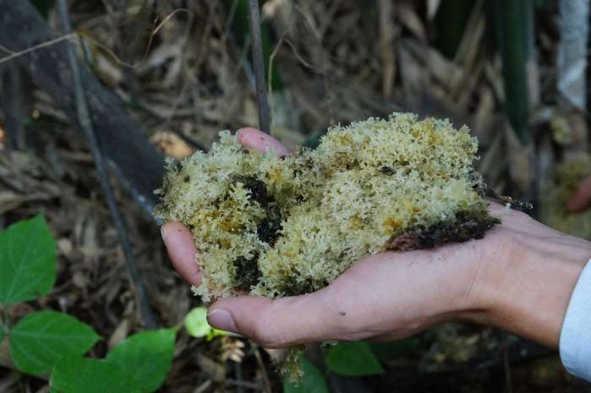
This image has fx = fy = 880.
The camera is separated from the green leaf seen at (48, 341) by 48 cm.
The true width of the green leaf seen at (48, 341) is 3 cm.
